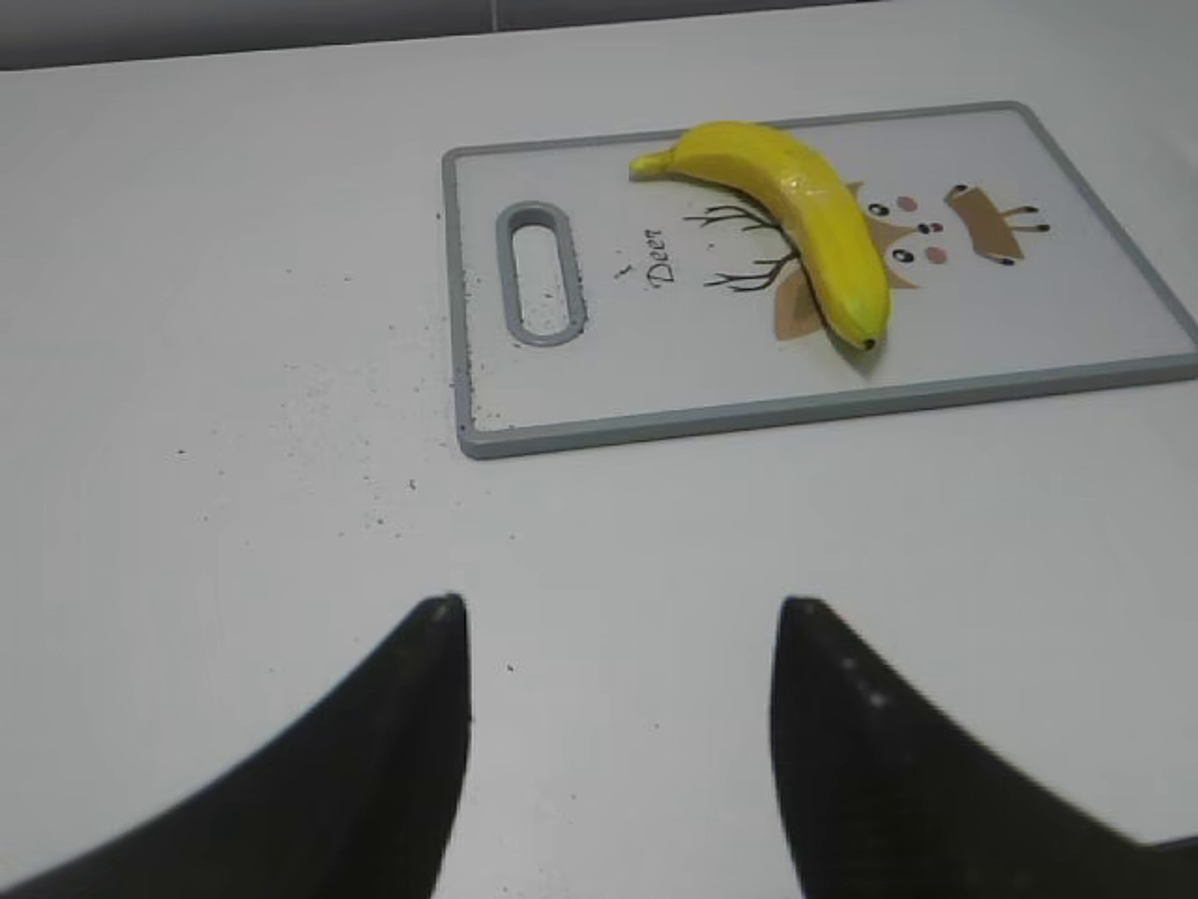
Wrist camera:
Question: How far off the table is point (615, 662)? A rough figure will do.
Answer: 0 millimetres.

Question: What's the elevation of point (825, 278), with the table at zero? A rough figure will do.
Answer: 29 millimetres.

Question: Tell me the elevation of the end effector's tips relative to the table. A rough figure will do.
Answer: 217 millimetres.

